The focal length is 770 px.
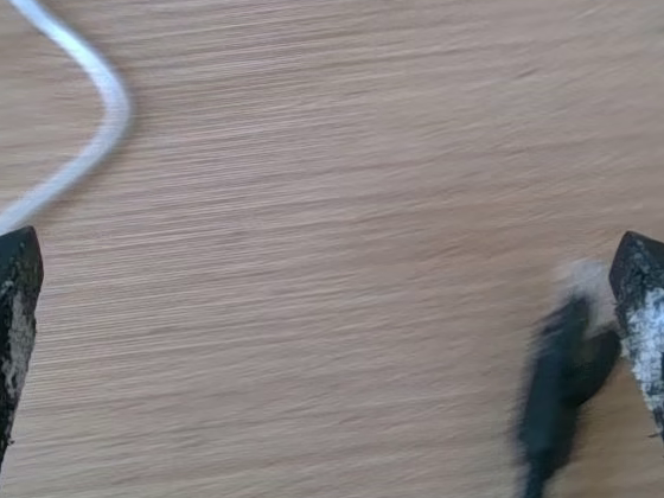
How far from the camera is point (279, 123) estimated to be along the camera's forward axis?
19.1 centimetres

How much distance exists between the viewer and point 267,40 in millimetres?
199

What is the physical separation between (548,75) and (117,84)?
4.24 inches

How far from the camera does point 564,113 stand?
191 millimetres

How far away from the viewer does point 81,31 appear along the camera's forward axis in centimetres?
20.0

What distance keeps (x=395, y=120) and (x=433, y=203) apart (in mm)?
23

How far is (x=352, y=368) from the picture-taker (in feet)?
0.56

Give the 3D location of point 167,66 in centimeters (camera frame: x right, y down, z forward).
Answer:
(-4.3, -4.7, 19.7)

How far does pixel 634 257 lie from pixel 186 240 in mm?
103

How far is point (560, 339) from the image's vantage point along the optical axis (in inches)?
6.79

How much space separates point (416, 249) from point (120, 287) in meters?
0.07

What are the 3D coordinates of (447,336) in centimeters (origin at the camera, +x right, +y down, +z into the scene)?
(2.6, 2.0, 17.5)

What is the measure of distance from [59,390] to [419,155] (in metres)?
0.10

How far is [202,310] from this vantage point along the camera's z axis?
0.18 metres

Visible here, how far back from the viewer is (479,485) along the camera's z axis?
0.16 metres

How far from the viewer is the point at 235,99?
19.4 cm

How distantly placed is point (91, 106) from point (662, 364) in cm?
14.7

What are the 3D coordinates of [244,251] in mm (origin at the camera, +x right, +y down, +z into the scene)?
(-21, 1, 181)
